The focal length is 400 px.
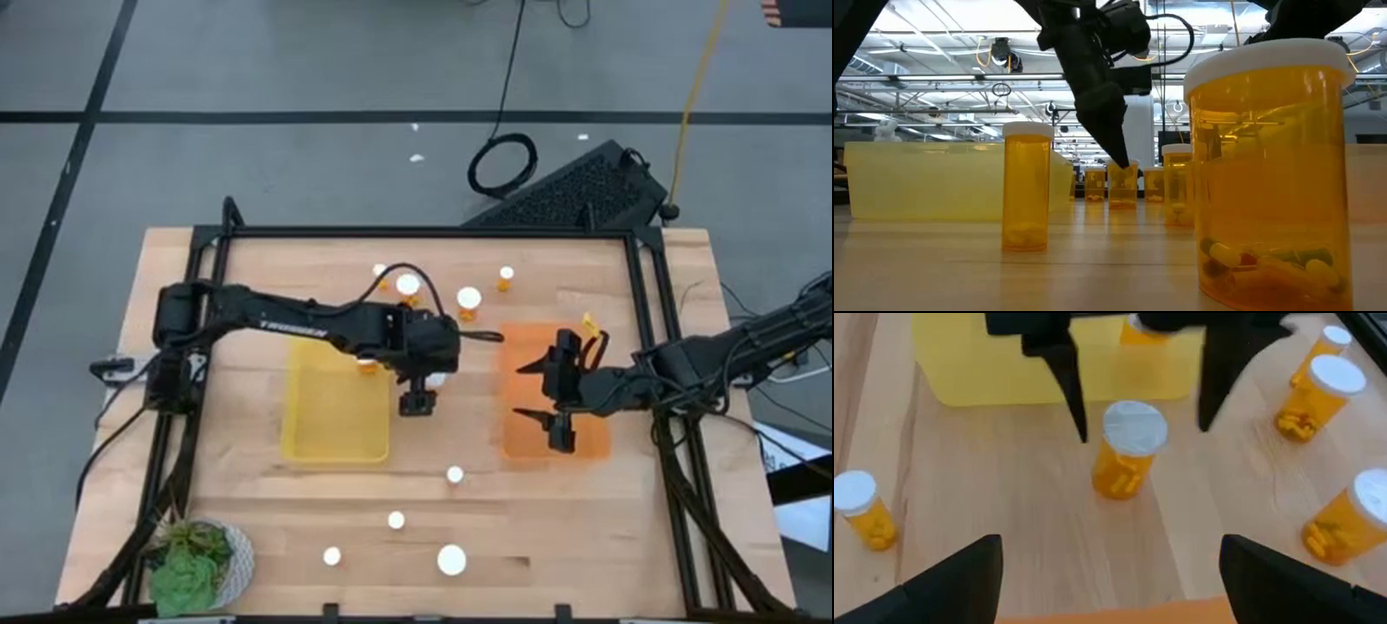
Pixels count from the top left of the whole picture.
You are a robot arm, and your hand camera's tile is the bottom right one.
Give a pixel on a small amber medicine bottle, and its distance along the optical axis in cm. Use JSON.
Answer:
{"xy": [1129, 451], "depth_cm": 25.9}

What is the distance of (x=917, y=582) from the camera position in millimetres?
72

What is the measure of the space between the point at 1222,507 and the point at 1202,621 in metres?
0.101

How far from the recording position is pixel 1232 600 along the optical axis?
10.1 centimetres

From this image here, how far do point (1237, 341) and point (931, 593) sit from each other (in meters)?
0.214

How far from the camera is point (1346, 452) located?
38.7 cm

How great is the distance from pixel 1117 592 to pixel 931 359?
215 millimetres

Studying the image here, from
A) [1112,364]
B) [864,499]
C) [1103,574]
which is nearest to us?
[864,499]

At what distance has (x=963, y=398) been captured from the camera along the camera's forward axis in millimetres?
331

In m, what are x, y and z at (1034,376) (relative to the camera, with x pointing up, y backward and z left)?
(0.074, -0.325, 0.062)

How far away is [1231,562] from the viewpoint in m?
0.102

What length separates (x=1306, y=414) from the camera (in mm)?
367

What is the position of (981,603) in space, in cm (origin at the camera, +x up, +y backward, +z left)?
(-2.9, -8.5, 2.8)

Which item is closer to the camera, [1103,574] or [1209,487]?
[1103,574]

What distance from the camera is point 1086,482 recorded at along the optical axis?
0.317m

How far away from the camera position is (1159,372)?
351 millimetres

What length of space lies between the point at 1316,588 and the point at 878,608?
0.250ft

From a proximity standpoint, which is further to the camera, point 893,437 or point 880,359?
point 880,359
